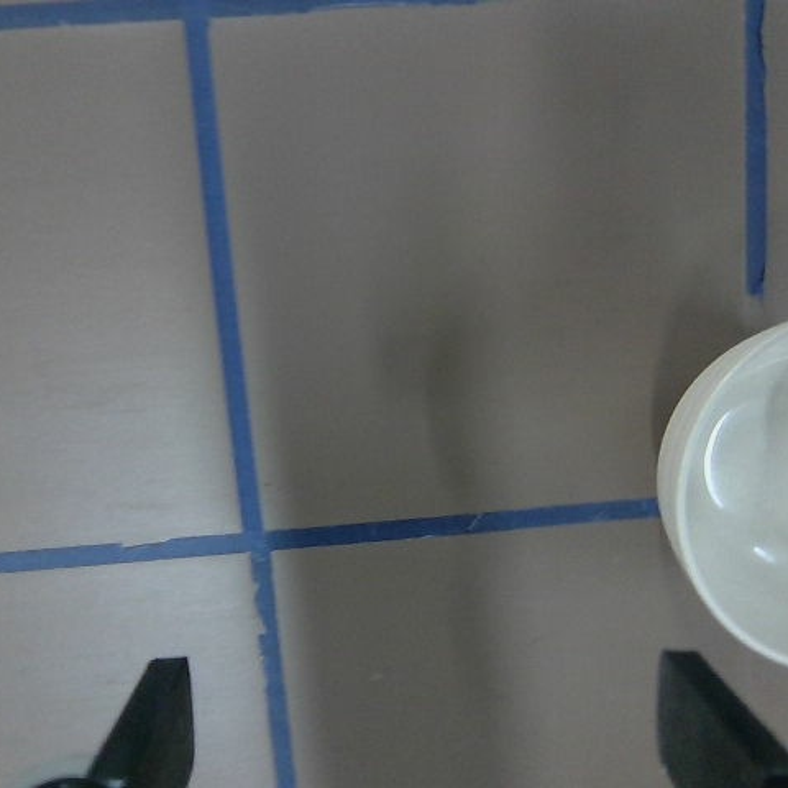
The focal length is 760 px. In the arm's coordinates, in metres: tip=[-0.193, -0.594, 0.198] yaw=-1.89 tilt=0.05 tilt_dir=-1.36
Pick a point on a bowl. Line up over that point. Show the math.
Bowl: pixel (770, 455)
Where the gripper would land: (373, 481)
Gap right in the image: about 0.188 m
Gap up in the image: about 0.008 m
Image right, in the arm's axes = (cos(yaw), sin(yaw)) = (cos(-1.89), sin(-1.89)) = (-0.314, -0.949)
Image up, in the arm's axes = (-sin(yaw), cos(yaw)) = (0.949, -0.314)
Move = gap right * image right + gap up * image up = 0.188 * (-0.314, -0.949) + 0.008 * (0.949, -0.314) = (-0.051, -0.181) m
New position = tip + move = (-0.193, -0.594) + (-0.051, -0.181) = (-0.244, -0.775) m
Length of the move = sqrt((-0.051)^2 + (-0.181)^2) = 0.188 m
Lined up before the move (within 0.02 m)? 0.188 >= 0.02, so no
